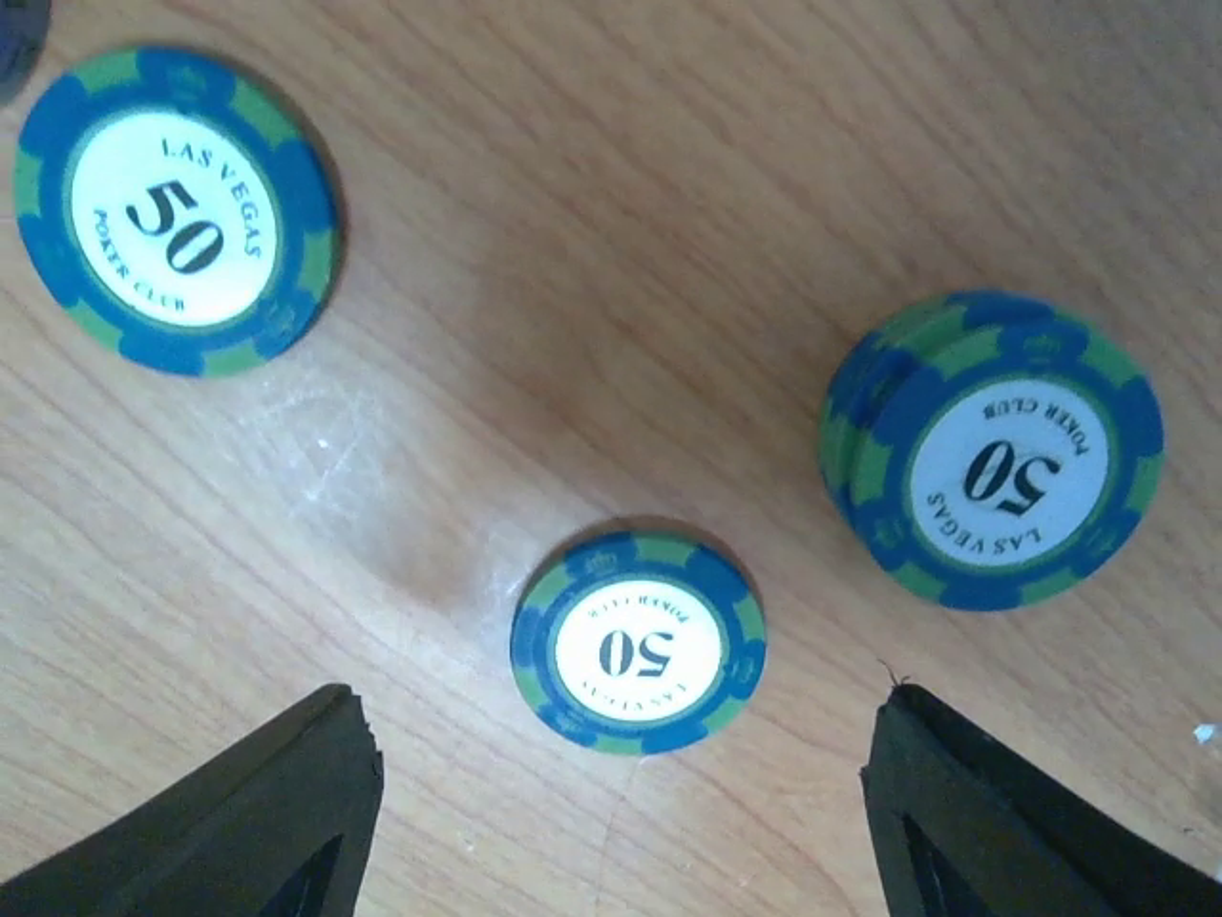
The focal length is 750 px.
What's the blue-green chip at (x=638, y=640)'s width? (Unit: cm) 3.9 cm
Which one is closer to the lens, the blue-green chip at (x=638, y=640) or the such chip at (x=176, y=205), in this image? the such chip
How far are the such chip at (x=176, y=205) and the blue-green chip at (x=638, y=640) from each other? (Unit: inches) 3.4 in
